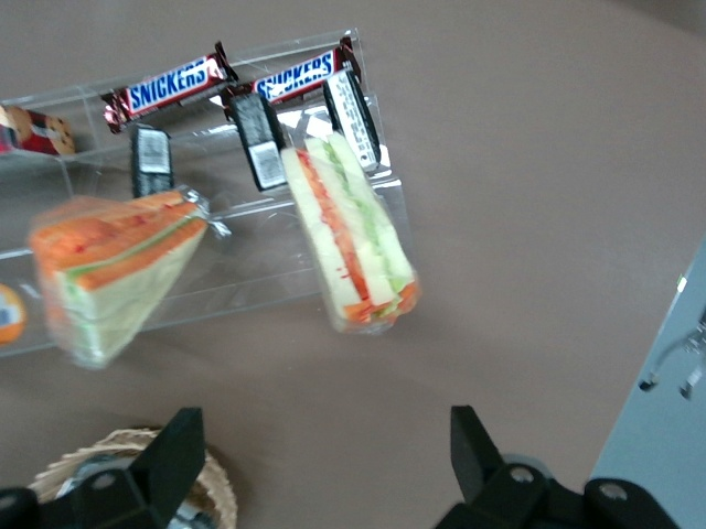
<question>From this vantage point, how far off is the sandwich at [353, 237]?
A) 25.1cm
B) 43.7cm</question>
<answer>A) 25.1cm</answer>
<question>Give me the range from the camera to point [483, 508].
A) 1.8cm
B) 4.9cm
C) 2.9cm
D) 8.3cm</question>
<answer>D) 8.3cm</answer>
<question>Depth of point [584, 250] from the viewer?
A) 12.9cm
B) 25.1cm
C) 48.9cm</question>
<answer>C) 48.9cm</answer>
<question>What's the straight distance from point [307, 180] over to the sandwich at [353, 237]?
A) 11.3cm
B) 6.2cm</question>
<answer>B) 6.2cm</answer>
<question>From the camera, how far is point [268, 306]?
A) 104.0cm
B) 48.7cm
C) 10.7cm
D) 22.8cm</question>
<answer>B) 48.7cm</answer>
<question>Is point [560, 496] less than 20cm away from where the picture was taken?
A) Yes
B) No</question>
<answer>A) Yes</answer>
